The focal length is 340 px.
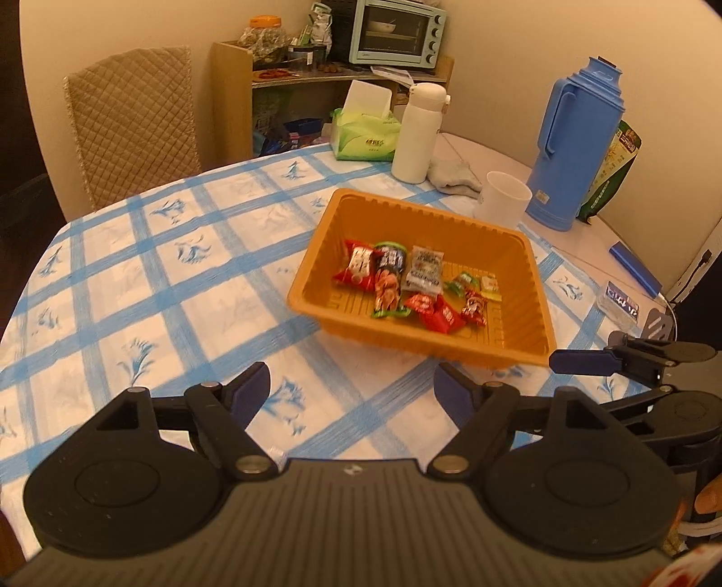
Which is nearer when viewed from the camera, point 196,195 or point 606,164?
point 196,195

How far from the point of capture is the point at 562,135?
1.555 feet

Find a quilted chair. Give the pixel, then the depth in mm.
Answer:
[131, 121], 811 mm

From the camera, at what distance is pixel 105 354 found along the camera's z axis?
0.293 metres

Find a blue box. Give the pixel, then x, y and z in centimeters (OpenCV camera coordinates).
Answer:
(633,266), at (59.9, -4.2, 53.2)

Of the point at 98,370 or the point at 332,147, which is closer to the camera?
the point at 98,370

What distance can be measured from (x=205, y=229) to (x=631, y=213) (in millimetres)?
1201

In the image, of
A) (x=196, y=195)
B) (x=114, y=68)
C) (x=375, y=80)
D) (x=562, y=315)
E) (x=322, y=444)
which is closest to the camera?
(x=322, y=444)

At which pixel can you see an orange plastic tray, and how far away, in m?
[532,288], 0.361 m

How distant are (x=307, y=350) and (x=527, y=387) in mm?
251

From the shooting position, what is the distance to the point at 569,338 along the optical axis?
0.393m

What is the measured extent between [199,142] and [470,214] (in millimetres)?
1172

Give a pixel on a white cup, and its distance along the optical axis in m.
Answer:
(506, 198), 0.466 m

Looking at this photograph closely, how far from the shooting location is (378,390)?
12.59 inches

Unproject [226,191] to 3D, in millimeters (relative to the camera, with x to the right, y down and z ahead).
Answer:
(-209, -157, 515)

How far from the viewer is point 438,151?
746 mm

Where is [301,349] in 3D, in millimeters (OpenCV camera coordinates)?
(-53, 65, 339)

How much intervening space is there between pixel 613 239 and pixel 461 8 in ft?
3.673

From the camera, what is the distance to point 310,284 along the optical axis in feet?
1.072

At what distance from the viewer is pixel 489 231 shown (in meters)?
0.424

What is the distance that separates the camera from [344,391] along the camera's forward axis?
12.37 inches
